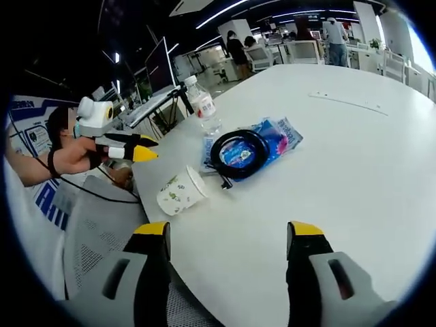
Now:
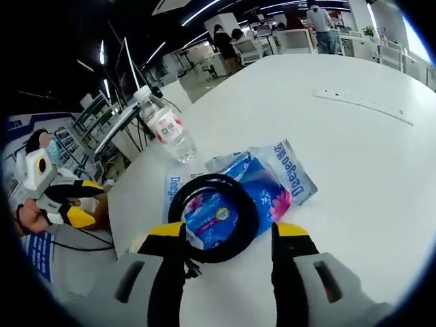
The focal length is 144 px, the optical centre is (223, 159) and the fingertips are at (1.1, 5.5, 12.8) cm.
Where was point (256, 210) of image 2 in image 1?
[268, 147]
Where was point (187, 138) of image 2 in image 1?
[216, 118]
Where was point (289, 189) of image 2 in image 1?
[287, 138]
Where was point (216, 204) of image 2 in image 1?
[241, 148]
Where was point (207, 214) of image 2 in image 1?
[235, 154]
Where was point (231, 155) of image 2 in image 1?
[250, 126]
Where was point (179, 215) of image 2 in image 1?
[218, 152]
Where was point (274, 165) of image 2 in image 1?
[278, 129]
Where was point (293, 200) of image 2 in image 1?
[288, 145]
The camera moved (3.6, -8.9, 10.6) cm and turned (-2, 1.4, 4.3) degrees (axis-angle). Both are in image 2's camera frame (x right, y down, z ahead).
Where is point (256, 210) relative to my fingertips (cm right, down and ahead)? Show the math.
In image 1: (268, 147)
Lens distortion: small
Corrected for the turn = (268, 147) rotated by (2, -1.4, -4.3) degrees = (263, 139)
Disparity in y = 139 − 210 = -71 px
Pixels from centre = 139 − 159 = -20 px
Depth = (focal length × move down − pixels from centre × move ahead) ÷ disparity = (144 × (-8.9) − (-20) × 10.6) ÷ (-71) = (-1281.6 − (-212)) ÷ (-71) = -1069.6 ÷ (-71) = 15.1 cm
Right of the camera ≈ 3.7 cm
Down from the camera ≈ 5.7 cm
Offset = (right, down, depth) − fingertips = (3.7, 5.7, 15.1) − (1.1, 5.5, 12.8) = (2.6, 0.2, 2.3) cm
Between the fingers? no
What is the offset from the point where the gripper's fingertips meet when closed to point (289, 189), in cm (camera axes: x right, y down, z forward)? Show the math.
In image 1: (287, 138)
Lens distortion: too large to triangulate
Estimated depth ≈ 15.5 cm
Right of the camera ≈ 7.8 cm
Down from the camera ≈ 3.5 cm
Offset = (right, down, depth) − fingertips = (7.8, 3.5, 15.5) − (1.1, 5.5, 12.8) = (6.7, -2.0, 2.7) cm
Between the fingers? no
